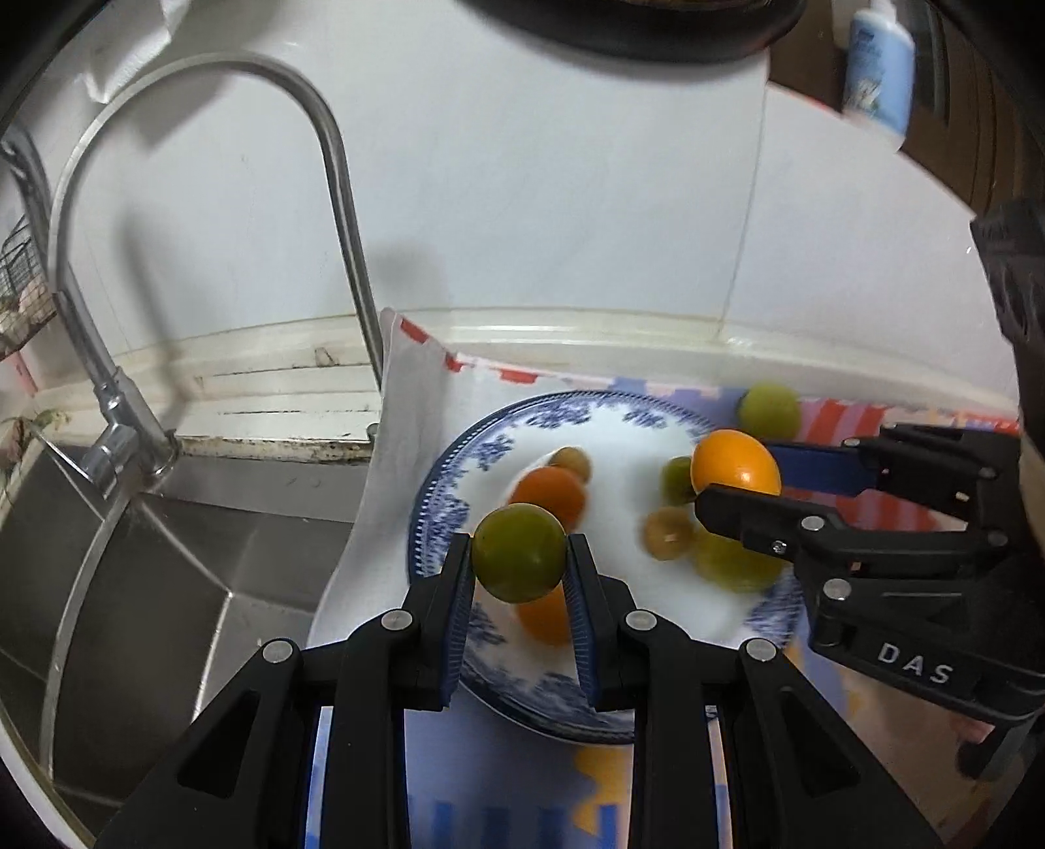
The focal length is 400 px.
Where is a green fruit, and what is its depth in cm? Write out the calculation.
Location: (520, 543)
Edges: (518, 503), (518, 603)
Size in pixels = 603 − 503 = 100 px
Physical size ≈ 2.9 cm
Depth = focal length × physical size ÷ size in pixels = 400 × 2.9 ÷ 100 = 11.6 cm
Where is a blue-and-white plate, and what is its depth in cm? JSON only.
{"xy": [629, 434], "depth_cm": 25.4}
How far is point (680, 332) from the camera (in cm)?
26.9
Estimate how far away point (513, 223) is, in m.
0.223
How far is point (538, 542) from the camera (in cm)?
10.8
